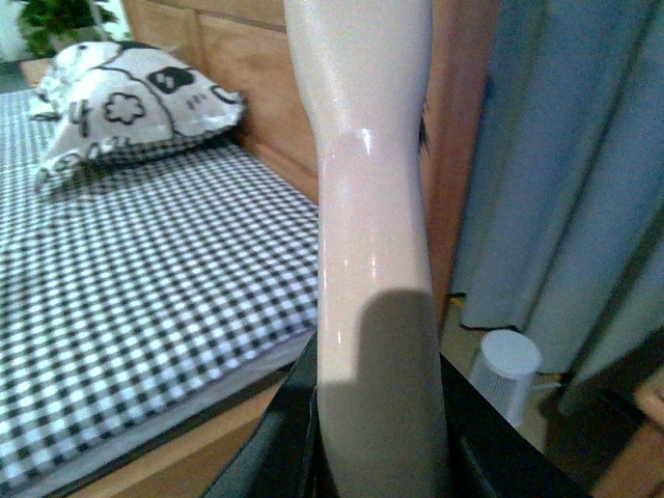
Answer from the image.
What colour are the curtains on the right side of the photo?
The curtains are blue.
Would the surface at [87, 370] be farther from the viewpoint than the surface at [309, 80]? Reply YES or NO.
YES
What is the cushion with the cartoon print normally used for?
It is normally used to support the head or body while resting.
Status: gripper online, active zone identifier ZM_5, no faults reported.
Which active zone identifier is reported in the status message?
ZM_5
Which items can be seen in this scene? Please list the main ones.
Bed, pillow, curtain, plant, white cylindrical object, long beige object
From the camera, how far is the surface at [340, 422]? Round it. Answer in a sentence.
The z-distance from the camera to the surface at [340, 422] is 7 cm.
Is the spot at [368, 208] farther from the camera than the surface at [115, 362], or is it the other way around? Answer in a sentence.
For the spot at [368, 208] versus the surface at [115, 362], the deeper object is the surface at [115, 362].
